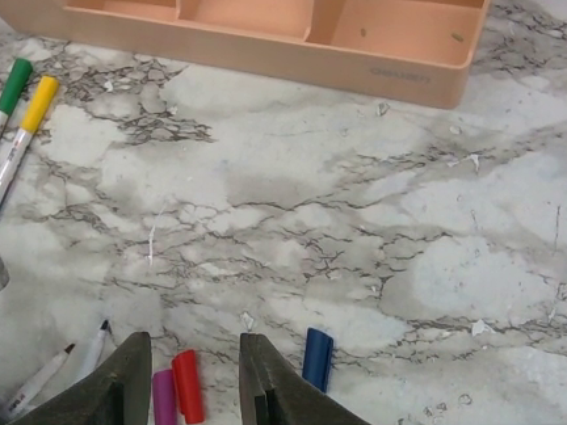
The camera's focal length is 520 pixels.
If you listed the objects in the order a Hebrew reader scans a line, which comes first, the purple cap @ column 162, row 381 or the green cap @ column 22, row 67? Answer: The purple cap
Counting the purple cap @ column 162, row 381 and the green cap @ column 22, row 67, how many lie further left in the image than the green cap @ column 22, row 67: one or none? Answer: None
